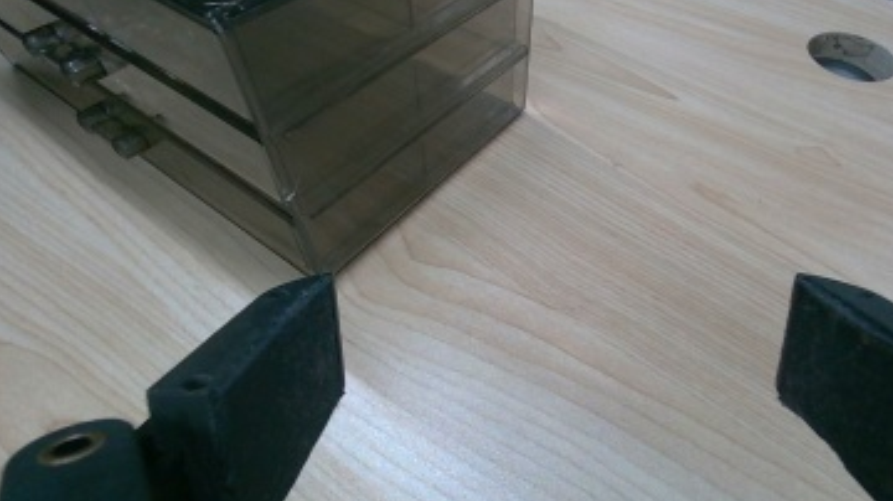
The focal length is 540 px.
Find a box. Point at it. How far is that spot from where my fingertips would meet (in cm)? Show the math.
Where the fingertips would meet: pixel (557, 296), depth ≈ 11.2 cm
Box: pixel (298, 90), depth ≈ 14.9 cm
Ahead = object depth − fingertip depth = 14.9 − 11.2 = 3.7 cm
Right of the fingertips ≈ -6.9 cm
Down from the fingertips ≈ -5.5 cm
Total distance = √(ahead² + right² + down²) = √(3.7² + (-6.9)² + (-5.5)²) = 9.6 cm
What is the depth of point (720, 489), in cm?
16.4
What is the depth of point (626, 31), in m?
0.317
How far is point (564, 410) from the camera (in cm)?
17.8
